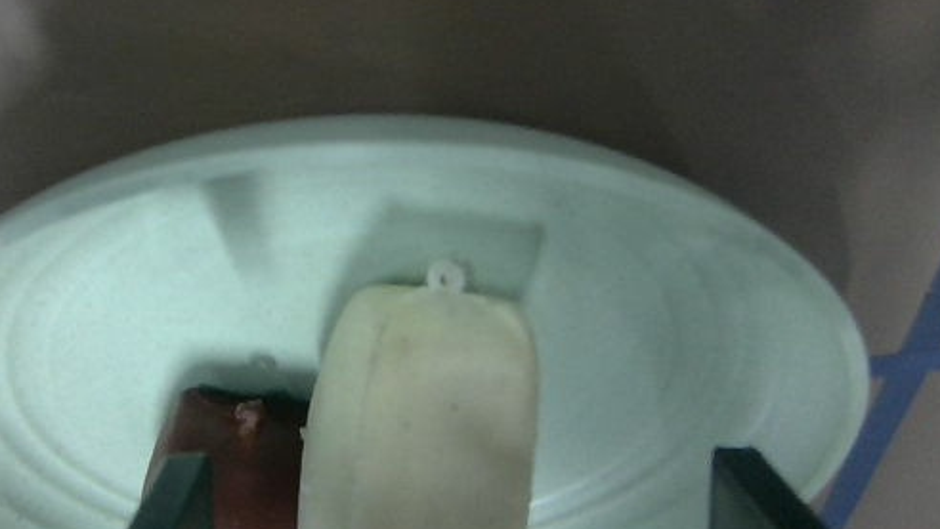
Q: How far ahead of your fingertips is the plate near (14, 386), counting only the way the gripper faces? Reply in plain English.
A: The remaining forward travel before the fingers are even with the plate is 2.8 cm.
Q: To get my fingers lined up with the plate, which way and how far do I move sideways? Reply in plain English.
A: Measured left/right from the fingertips, the plate sits 9.2 cm to the left.
